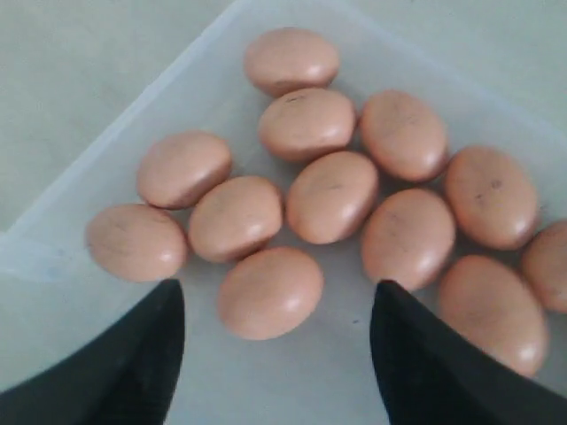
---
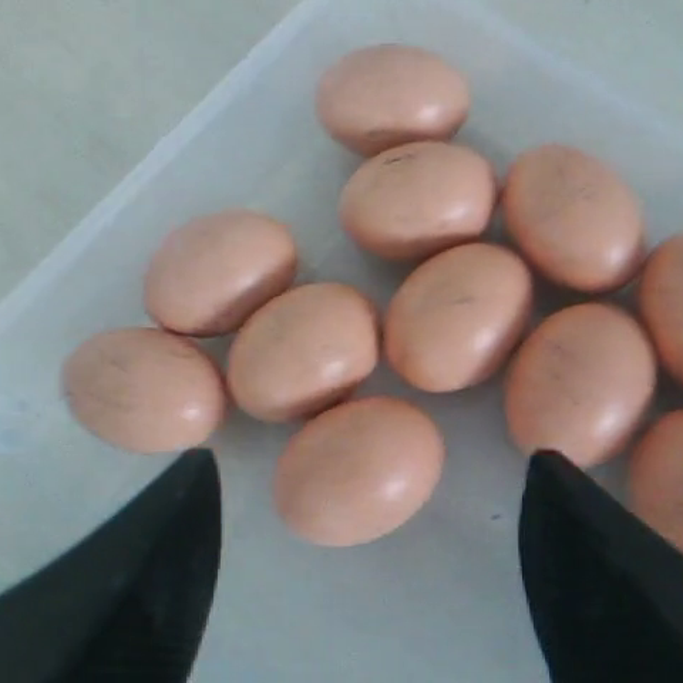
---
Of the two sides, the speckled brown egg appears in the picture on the left.
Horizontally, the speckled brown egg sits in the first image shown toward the left.
